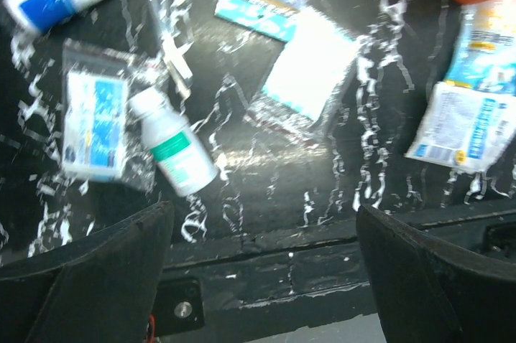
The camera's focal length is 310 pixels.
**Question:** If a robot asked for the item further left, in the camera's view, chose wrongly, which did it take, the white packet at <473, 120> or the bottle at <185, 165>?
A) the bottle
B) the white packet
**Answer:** B)

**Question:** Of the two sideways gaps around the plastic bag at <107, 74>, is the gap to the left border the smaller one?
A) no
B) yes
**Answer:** B)

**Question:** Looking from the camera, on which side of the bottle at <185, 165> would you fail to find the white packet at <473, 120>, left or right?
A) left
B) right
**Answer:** A)

